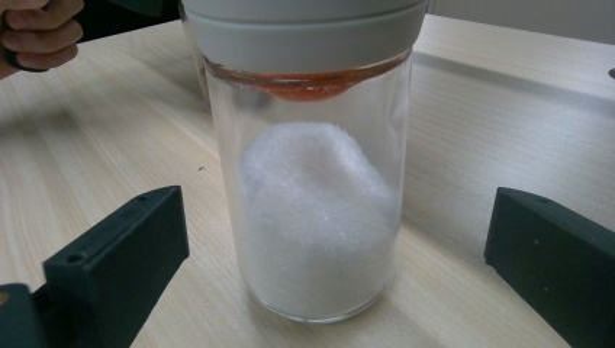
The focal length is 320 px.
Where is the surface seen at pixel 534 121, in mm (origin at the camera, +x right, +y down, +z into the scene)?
(182, -42, 250)

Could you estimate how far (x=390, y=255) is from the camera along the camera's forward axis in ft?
0.457

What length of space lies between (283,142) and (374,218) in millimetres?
45

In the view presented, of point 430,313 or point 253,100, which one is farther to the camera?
point 430,313

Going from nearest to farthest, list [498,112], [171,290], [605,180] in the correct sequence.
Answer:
[171,290], [605,180], [498,112]

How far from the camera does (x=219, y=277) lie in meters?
0.155

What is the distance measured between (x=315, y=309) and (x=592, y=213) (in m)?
0.166

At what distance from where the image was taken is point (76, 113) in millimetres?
293

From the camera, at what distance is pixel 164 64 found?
14.89 inches

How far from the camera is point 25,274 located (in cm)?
16.1

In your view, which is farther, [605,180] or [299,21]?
[605,180]

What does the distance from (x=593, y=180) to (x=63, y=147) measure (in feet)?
1.245

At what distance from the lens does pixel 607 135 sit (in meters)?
0.230

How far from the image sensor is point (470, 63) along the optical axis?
0.341 metres

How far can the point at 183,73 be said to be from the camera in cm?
35.5

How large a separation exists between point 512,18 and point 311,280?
5.370ft

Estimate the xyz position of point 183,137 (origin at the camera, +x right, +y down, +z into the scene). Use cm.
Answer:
(-10.0, -3.0, 25.4)
